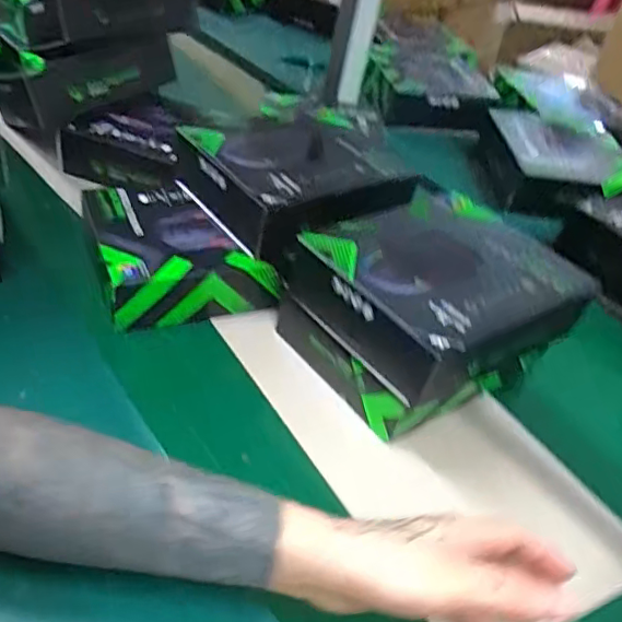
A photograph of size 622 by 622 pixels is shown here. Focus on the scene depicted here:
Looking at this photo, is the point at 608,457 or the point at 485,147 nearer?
the point at 608,457

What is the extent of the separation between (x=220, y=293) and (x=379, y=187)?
17.6cm

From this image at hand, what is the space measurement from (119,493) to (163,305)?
0.883 ft

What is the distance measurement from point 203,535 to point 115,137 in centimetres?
53.9

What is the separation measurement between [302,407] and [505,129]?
55.8 centimetres

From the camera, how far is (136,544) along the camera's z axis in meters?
0.313

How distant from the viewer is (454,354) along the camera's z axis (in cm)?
45.3

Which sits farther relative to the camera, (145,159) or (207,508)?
(145,159)

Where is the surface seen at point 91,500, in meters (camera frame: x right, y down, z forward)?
(-0.114, 0.097, 0.305)

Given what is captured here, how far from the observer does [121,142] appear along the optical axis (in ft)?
2.371

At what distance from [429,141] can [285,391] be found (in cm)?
59.3

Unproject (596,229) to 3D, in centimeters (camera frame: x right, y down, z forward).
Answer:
(31.3, -8.4, 78.0)

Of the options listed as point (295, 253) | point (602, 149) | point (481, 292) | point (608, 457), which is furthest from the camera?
point (602, 149)

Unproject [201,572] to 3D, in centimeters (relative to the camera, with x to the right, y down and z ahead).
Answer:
(-5.8, 14.0, 31.8)

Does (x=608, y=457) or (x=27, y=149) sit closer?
(x=608, y=457)

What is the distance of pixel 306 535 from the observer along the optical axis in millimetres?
311

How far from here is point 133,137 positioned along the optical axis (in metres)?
0.736

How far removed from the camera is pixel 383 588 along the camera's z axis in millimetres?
296

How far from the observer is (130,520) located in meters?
0.307

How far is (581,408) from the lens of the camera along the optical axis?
659mm

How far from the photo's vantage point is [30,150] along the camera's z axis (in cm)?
78.2

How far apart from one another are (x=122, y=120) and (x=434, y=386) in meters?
0.494

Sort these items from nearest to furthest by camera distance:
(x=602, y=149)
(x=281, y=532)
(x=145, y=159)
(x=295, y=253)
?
(x=281, y=532) < (x=295, y=253) < (x=145, y=159) < (x=602, y=149)
